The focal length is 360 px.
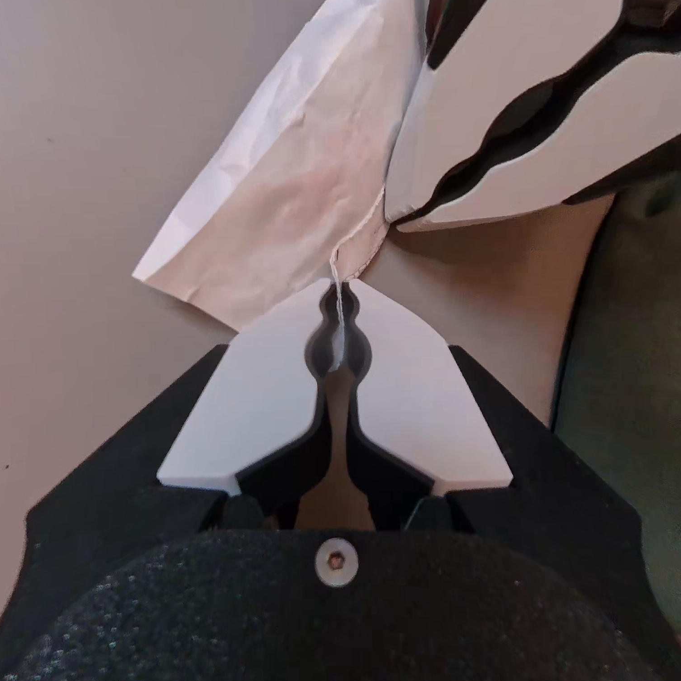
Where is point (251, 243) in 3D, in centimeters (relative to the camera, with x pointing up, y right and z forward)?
(3.2, -2.9, 11.5)

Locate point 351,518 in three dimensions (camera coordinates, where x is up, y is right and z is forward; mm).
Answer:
(-80, 5, 174)

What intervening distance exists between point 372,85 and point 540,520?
124mm

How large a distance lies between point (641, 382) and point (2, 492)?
0.929 ft

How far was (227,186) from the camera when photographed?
10.5 cm

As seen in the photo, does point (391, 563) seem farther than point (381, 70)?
No

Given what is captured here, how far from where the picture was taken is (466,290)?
7.28 inches

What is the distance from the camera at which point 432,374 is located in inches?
3.43

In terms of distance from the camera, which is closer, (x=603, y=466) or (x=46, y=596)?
(x=46, y=596)

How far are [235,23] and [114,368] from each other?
114 millimetres

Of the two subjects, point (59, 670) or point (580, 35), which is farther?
point (580, 35)

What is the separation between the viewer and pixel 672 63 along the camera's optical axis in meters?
0.077

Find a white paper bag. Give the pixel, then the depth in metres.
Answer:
(299, 161), 0.111 metres

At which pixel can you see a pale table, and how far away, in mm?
[51,114], 91 mm

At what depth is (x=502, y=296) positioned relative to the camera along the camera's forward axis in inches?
7.93

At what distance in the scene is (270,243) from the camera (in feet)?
0.388

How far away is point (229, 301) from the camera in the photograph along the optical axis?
0.120 metres

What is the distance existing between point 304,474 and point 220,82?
117 millimetres

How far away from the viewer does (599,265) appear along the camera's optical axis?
0.228 metres
